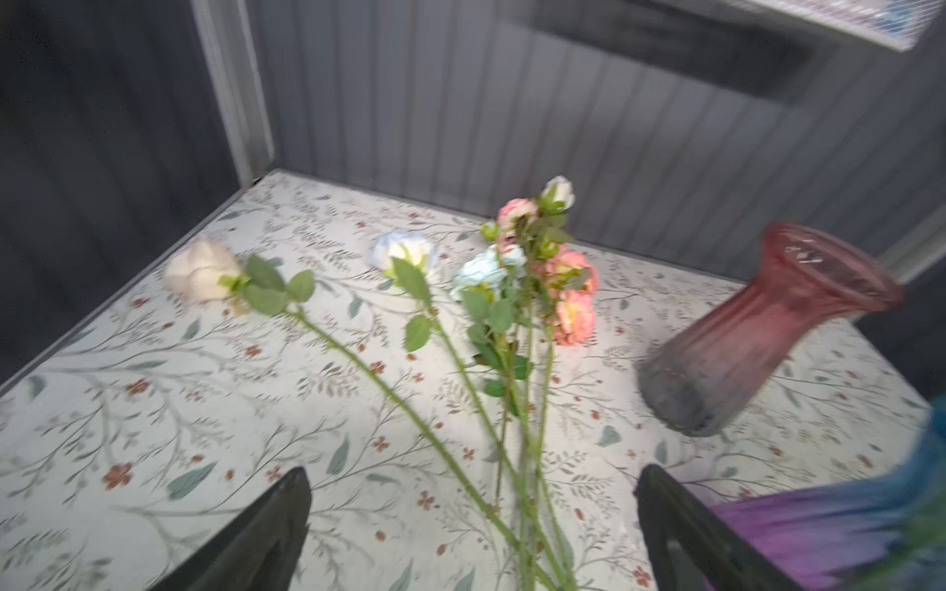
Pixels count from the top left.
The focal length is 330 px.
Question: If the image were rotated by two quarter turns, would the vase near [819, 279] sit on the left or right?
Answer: Left

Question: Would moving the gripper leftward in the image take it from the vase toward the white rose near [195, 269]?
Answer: Yes

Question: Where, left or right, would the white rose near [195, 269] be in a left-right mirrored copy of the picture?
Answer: Right

